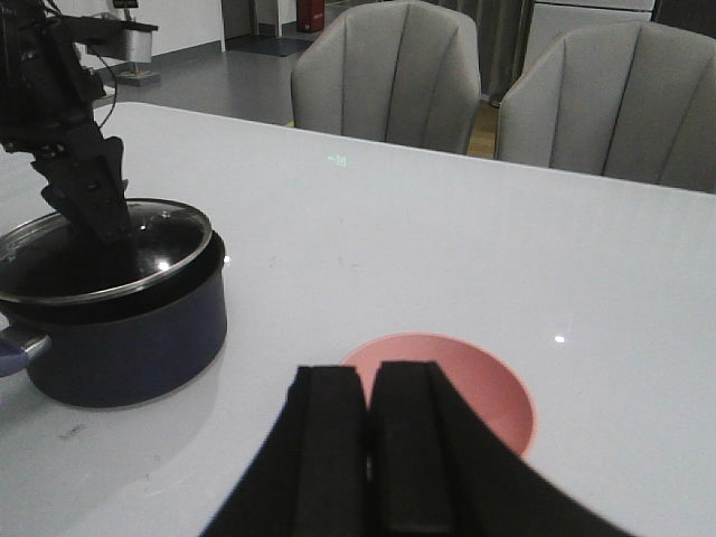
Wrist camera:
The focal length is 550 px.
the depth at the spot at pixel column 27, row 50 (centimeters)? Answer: Depth: 33.3cm.
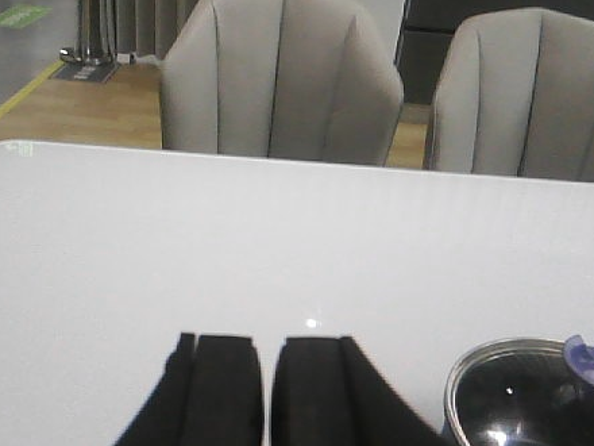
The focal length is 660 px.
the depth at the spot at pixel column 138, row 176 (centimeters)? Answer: Depth: 83.4cm.
